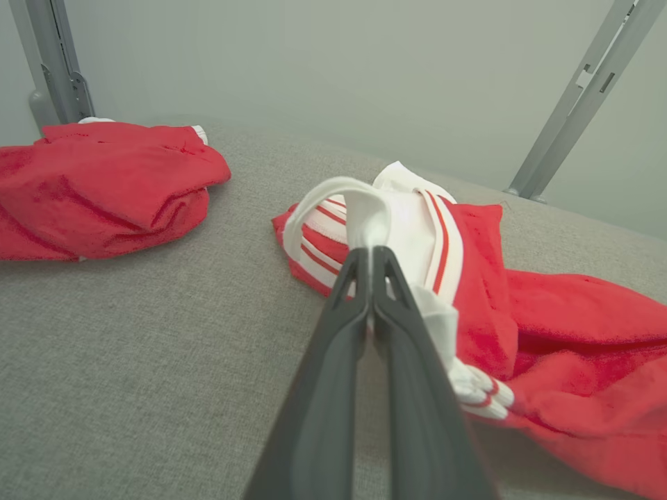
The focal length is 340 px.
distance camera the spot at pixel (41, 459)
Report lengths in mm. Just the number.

156

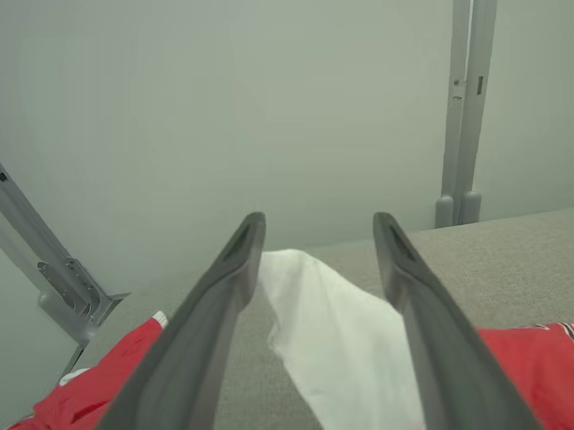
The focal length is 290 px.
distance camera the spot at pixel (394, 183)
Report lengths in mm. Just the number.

653

